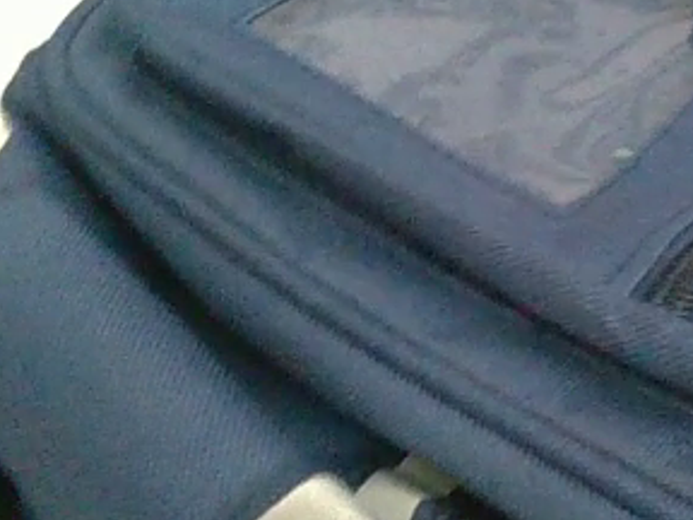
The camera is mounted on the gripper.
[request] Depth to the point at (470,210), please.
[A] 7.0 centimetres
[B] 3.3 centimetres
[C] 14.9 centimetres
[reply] C
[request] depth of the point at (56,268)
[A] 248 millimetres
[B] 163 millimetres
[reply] B
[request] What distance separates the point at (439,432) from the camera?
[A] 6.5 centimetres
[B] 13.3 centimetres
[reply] B
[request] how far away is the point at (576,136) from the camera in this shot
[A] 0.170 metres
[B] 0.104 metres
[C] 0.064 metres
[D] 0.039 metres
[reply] A
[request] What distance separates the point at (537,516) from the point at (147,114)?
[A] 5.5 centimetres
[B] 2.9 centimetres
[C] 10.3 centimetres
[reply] C
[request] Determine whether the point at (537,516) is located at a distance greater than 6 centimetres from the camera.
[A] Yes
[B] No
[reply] A
